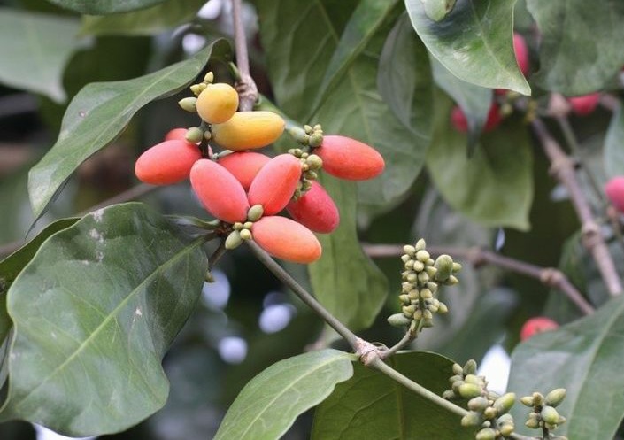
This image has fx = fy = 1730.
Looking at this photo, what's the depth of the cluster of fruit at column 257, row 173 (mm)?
580

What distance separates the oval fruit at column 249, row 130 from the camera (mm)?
579

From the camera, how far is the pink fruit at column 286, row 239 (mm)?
564

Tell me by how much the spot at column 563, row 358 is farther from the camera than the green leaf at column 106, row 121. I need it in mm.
103

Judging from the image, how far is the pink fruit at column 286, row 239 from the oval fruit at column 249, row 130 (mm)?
41

